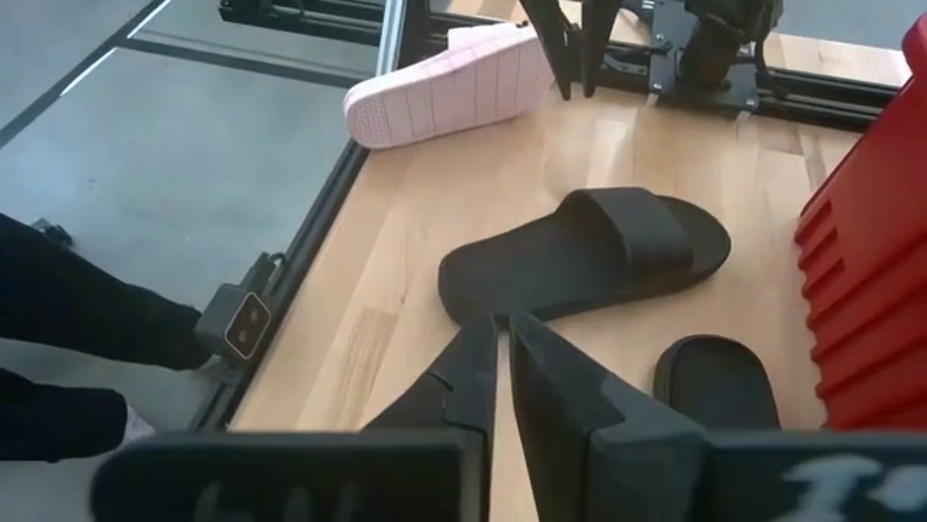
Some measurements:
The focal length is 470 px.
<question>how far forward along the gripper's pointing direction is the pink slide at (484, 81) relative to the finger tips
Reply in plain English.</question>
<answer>Ignoring sideways offset, the pink slide at (484, 81) is ahead of the fingertips along the approach axis by 43.0 cm.</answer>
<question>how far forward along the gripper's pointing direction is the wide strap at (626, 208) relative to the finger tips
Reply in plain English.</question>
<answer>Ignoring sideways offset, the wide strap at (626, 208) is ahead of the fingertips along the approach axis by 29.6 cm.</answer>
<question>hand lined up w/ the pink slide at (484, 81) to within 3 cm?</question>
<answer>no</answer>
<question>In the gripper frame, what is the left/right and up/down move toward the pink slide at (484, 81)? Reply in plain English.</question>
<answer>The sideways and vertical offset from the gripper's axis to the pink slide at (484, 81) is 1.1 cm to the right and 5.7 cm up.</answer>
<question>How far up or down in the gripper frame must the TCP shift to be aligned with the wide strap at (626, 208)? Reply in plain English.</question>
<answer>The up/down move of the end effector in its own frame that lines it up with the wide strap at (626, 208) is 4.4 cm down.</answer>
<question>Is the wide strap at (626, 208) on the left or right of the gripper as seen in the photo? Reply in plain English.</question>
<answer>Relative to the gripper, the wide strap at (626, 208) is on the right.</answer>
